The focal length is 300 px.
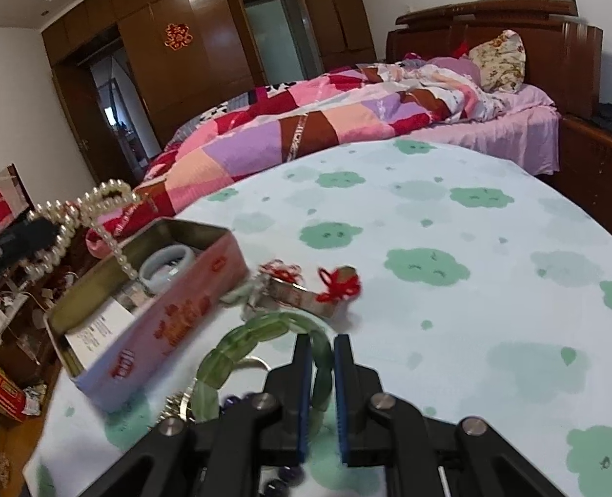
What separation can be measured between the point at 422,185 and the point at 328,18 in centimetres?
332.6

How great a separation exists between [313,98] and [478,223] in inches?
42.13

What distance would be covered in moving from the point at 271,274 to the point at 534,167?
127.2 cm

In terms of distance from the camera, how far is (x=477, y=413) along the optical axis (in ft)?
0.403

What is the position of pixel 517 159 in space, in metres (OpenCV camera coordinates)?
(0.828, -0.372, 0.931)

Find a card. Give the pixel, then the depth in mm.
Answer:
[102, 332], 260 mm

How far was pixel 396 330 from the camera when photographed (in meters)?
0.189

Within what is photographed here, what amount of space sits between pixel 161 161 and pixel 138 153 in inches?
136.64

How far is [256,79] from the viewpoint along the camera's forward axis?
2826mm

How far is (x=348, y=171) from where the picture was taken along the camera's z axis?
40.5 centimetres

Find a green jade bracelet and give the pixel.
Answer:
(249, 340)

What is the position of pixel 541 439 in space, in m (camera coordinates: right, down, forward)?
(0.120, 0.096, 0.092)

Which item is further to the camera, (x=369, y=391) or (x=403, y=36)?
(x=403, y=36)

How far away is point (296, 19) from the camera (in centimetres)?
293.1

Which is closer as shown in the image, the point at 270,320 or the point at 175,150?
the point at 270,320

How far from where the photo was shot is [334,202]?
35.1 cm

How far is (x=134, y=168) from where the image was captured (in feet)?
12.433

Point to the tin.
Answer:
(166, 320)

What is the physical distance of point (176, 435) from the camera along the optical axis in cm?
6.0

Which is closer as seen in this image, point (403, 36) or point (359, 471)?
point (359, 471)

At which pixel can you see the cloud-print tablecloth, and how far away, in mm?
(474, 276), 202 mm
